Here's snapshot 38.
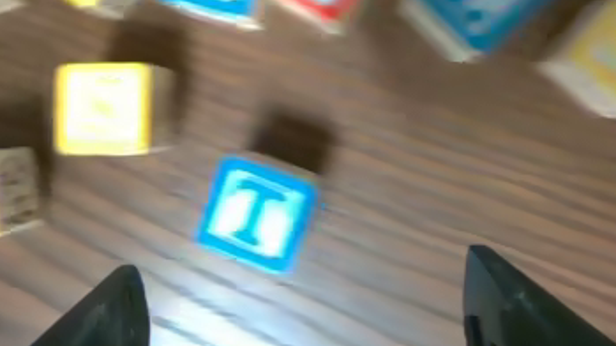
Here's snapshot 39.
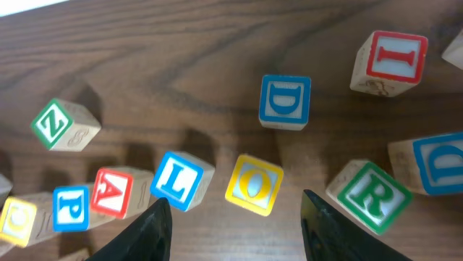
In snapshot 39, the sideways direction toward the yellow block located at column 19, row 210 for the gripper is left.
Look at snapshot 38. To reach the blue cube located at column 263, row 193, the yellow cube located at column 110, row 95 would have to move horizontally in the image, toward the right.
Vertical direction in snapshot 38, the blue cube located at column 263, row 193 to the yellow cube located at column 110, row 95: up.
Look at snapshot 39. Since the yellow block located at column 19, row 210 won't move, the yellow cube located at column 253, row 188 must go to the left in the image to meet it.
